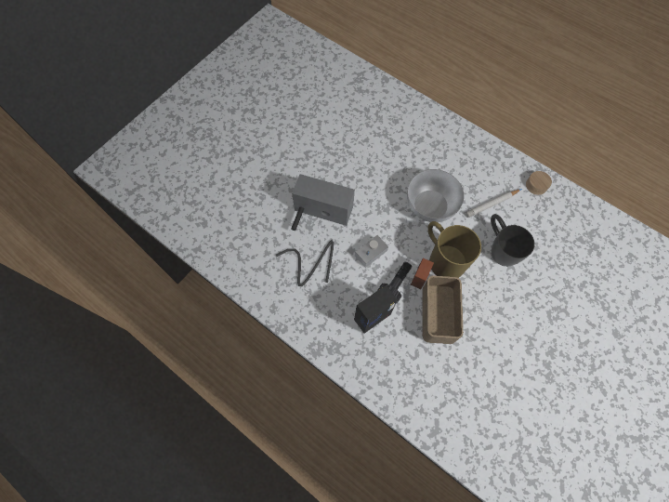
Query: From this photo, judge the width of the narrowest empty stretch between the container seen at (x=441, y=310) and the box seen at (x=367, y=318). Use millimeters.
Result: 64
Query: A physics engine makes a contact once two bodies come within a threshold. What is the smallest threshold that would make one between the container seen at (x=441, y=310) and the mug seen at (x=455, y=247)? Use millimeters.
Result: 10
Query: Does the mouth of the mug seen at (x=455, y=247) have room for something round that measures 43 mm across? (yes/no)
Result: yes
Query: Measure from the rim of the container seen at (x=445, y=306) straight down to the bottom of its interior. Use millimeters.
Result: 52
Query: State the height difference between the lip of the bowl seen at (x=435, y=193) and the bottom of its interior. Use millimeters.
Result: 51
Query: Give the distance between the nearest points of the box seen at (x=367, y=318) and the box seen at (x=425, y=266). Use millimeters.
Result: 72
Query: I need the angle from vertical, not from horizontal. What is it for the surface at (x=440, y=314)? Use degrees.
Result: 90
